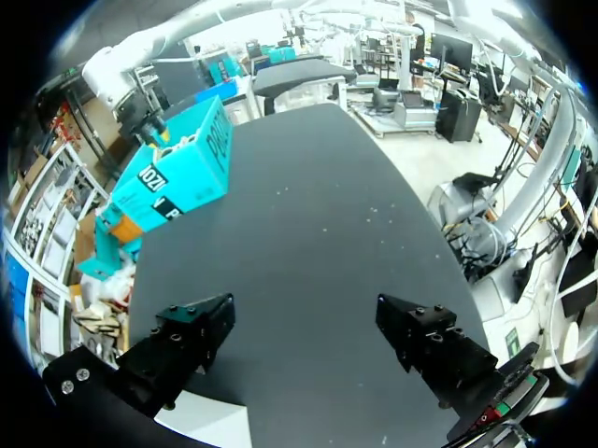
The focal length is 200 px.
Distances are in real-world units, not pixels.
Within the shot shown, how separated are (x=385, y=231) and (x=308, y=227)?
13.2 centimetres

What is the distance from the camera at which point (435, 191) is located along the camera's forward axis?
92.1 centimetres

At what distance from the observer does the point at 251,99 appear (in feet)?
3.738

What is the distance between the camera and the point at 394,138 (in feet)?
5.511

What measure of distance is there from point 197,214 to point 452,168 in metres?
1.920

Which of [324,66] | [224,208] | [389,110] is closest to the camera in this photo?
[224,208]

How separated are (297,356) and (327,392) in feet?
0.225

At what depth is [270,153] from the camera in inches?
19.46

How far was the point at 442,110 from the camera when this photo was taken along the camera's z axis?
1.434 meters

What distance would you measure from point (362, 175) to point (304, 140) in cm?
20.9

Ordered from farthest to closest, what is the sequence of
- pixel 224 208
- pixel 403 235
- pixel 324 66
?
1. pixel 324 66
2. pixel 224 208
3. pixel 403 235

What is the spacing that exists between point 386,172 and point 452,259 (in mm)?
230

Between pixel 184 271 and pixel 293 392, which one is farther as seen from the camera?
pixel 184 271

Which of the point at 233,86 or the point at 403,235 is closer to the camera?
the point at 403,235

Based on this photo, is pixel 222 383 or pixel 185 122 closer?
pixel 222 383

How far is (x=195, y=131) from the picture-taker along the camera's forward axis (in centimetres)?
60.1

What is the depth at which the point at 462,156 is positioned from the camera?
143.6 cm

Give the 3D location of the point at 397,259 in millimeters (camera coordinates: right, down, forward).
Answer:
(145, 48, 282)

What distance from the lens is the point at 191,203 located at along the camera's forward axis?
40.5 cm

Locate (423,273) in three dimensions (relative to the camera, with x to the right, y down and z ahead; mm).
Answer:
(184, 67, 262)

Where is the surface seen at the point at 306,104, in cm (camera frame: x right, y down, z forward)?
(1.8, -181.0, 244.2)

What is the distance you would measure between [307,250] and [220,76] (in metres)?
1.839

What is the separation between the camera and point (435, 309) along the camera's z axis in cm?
7.0
